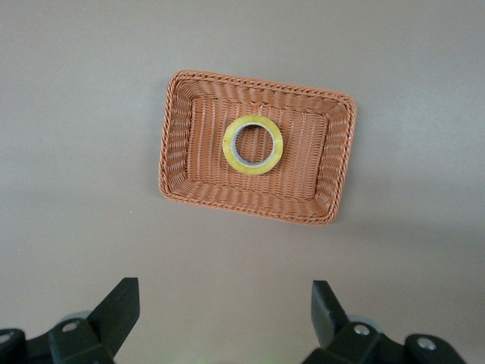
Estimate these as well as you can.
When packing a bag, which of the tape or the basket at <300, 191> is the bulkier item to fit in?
the basket
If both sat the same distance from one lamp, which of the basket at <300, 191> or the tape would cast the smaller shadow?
the tape
